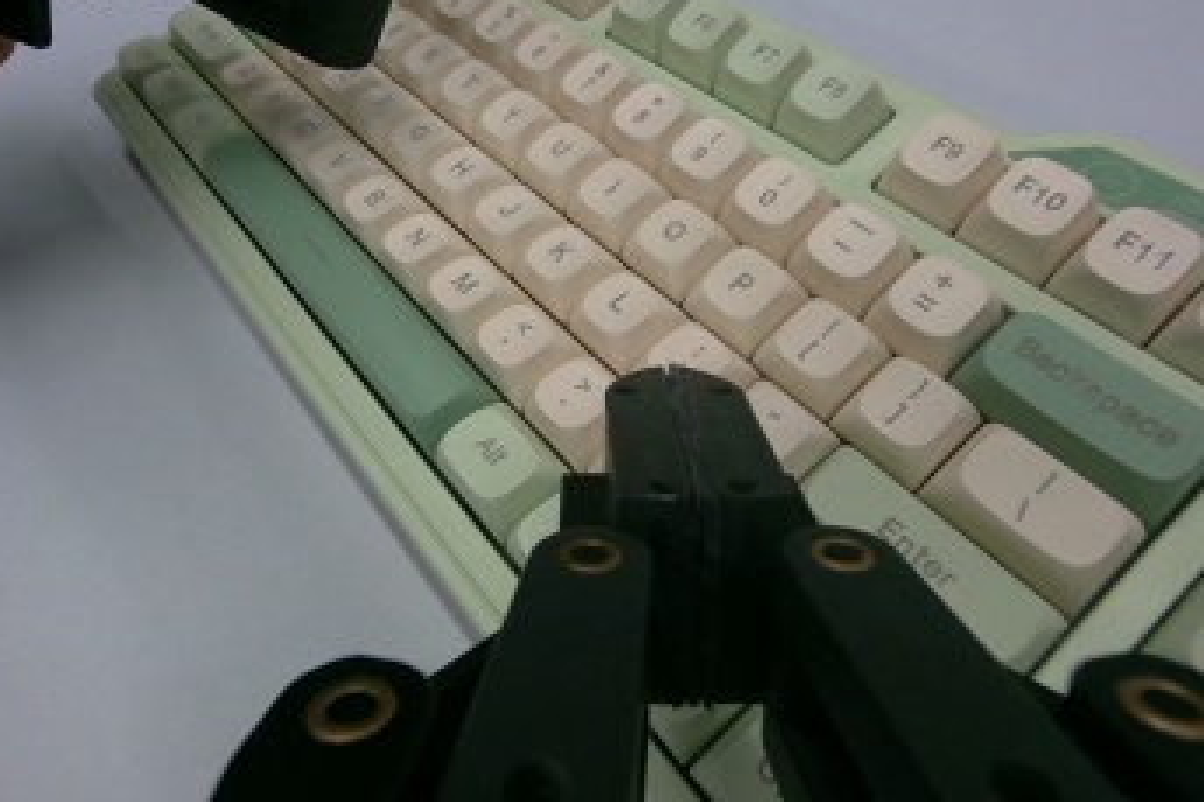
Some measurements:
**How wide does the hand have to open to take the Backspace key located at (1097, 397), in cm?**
1.8 cm.

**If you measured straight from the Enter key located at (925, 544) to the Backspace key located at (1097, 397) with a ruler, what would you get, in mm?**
36 mm.

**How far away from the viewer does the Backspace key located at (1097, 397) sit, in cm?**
11.7 cm.

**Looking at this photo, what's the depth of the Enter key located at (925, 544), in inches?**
4.5 in.

